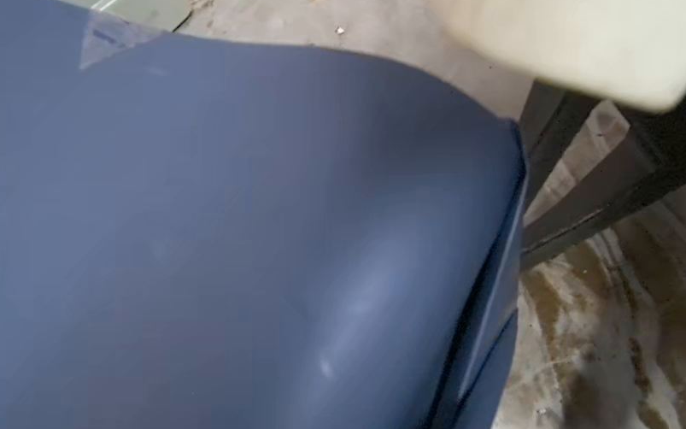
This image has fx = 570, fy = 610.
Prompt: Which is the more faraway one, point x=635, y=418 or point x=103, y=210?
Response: That's point x=635, y=418.

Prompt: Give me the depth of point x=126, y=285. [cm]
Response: 9.7 cm or so.

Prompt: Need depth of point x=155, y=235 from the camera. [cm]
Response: Somewhere near 10.1 cm.

